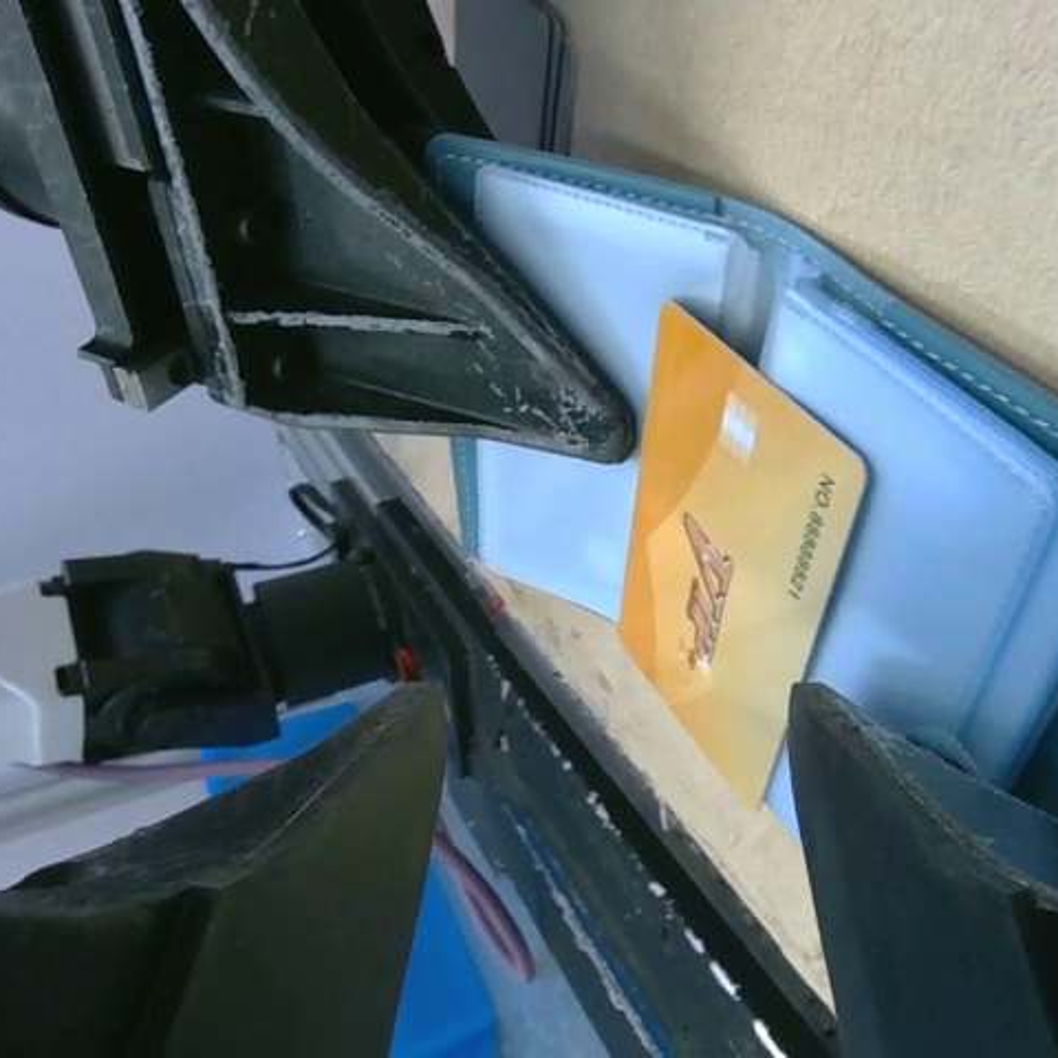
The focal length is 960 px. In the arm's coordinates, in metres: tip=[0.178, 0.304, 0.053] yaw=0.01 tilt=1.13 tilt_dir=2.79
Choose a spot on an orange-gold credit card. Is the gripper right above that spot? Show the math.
Orange-gold credit card: at (741, 552)
Where the gripper would land: (794, 654)
Gap right in the picture: about -0.015 m
Gap up in the picture: about 0.013 m
Picture right, in the arm's axes = (cos(yaw), sin(yaw)) = (cos(0.01), sin(0.01)) = (1.000, 0.010)
Picture up, in the arm's axes = (-sin(yaw), cos(yaw)) = (-0.010, 1.000)
Move = gap right * picture right + gap up * picture up = -0.015 * (1.000, 0.010) + 0.013 * (-0.010, 1.000) = (-0.015, 0.013) m
New position = tip + move = (0.178, 0.304) + (-0.015, 0.013) = (0.163, 0.317) m
Distance to move = sqrt((-0.015)^2 + 0.013^2) = 0.01985 m
Lined up (within 0.02 m)? 0.01985 < 0.02, so yes
